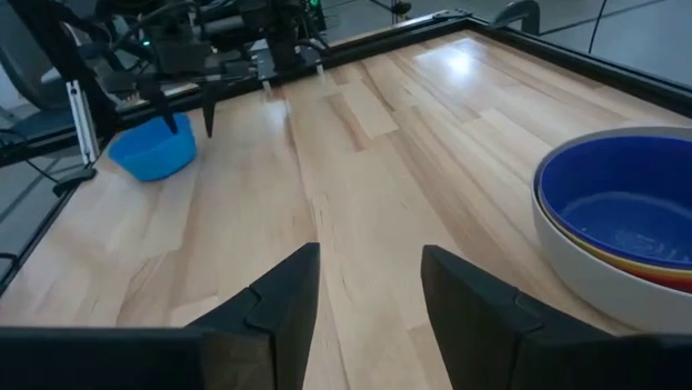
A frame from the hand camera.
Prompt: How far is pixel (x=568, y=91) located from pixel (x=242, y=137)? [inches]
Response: About 17.5 inches.

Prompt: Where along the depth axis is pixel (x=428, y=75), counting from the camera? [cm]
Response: Roughly 57.9 centimetres from the viewpoint.

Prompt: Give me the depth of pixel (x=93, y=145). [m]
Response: Somewhere near 0.612 metres.

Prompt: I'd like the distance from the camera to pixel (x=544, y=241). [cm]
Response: Approximately 23.1 centimetres.

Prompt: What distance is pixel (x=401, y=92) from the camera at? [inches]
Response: Pixel (x=401, y=92) sits about 21.5 inches away.

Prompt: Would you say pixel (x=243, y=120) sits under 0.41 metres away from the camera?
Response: no

